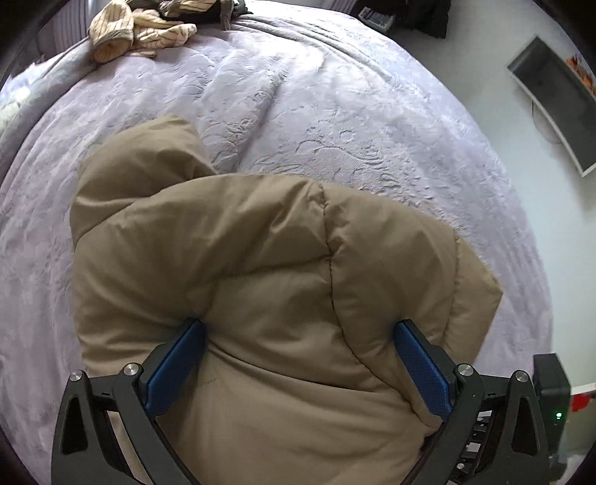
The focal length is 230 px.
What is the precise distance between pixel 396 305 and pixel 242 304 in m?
0.073

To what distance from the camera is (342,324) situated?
10.3 centimetres

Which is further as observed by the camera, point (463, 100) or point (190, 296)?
point (463, 100)

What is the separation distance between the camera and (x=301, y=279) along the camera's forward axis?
101 millimetres

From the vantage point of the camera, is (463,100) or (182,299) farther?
(463,100)

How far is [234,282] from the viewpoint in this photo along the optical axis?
0.346 feet

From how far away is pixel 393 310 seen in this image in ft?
0.336

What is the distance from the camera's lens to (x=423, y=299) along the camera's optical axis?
0.335 ft

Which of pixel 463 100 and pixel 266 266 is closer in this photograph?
pixel 266 266

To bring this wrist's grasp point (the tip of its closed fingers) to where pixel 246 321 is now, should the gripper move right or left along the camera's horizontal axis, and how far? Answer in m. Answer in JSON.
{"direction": "left", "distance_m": 0.025}

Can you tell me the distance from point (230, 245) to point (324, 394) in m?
0.080

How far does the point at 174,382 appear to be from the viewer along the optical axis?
0.074 metres

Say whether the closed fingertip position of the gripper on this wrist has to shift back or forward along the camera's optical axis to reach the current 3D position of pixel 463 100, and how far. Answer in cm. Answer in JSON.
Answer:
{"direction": "forward", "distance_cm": 75.8}

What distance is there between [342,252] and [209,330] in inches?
3.03

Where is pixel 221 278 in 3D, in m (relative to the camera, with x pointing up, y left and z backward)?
(-0.012, 0.038, -0.106)

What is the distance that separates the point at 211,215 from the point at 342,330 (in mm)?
82

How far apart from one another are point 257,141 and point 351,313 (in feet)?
0.822

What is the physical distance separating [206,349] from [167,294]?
0.115 ft

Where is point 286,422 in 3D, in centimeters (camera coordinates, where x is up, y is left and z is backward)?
(-7.4, 0.6, -8.1)

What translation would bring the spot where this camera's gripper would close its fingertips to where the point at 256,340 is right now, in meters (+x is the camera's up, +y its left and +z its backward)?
(-0.005, 0.020, 0.032)

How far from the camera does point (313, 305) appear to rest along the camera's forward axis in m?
0.101

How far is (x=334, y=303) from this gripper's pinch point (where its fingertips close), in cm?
3.5

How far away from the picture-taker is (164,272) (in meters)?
0.098

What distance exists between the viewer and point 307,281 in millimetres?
101

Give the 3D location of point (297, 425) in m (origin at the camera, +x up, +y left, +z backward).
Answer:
(-0.075, 0.001, -0.081)
